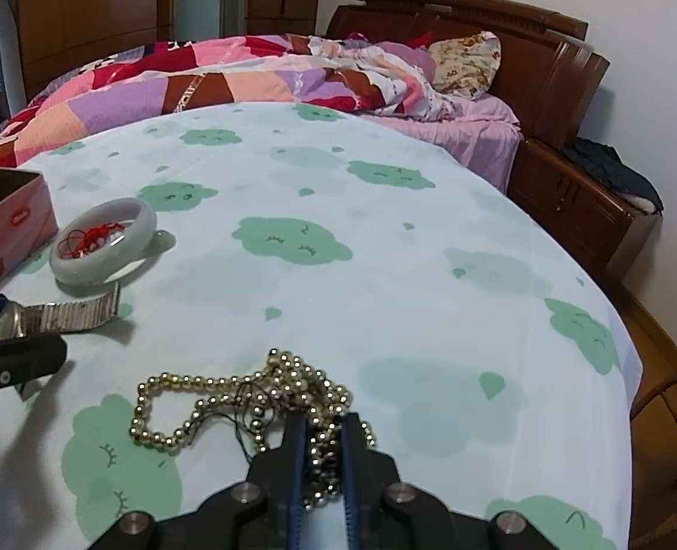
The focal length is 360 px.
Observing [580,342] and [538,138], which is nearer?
[580,342]

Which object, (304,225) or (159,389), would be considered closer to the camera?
(159,389)

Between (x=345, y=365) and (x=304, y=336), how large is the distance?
23 millimetres

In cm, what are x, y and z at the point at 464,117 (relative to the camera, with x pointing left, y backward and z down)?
(-46.0, -118.0, -58.9)

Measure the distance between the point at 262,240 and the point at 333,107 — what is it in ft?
2.918

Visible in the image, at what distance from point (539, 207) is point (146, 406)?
4.584 ft

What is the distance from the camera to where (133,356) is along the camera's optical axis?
0.441 feet

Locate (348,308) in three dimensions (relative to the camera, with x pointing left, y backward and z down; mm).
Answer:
(-5, -168, 16)

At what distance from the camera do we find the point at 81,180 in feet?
0.868

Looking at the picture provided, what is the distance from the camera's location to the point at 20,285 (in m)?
0.159

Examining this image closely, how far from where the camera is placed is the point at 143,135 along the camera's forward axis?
344 mm

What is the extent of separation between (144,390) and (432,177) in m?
0.261

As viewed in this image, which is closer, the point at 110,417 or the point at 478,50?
the point at 110,417

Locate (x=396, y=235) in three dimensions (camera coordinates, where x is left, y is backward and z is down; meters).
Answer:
(-0.035, -0.219, -0.025)

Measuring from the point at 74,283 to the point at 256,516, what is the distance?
0.539 feet

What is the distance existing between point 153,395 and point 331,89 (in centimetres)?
106.2

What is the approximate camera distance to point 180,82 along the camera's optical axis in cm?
77.0

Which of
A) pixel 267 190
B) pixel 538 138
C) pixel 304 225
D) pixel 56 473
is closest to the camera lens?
pixel 56 473

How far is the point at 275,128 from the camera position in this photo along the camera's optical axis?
355mm

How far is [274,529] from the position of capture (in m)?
0.062

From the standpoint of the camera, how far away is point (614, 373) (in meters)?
0.143

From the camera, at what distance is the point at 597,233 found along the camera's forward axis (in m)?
0.983

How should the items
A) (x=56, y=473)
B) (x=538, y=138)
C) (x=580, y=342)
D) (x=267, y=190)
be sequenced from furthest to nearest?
(x=538, y=138)
(x=267, y=190)
(x=580, y=342)
(x=56, y=473)
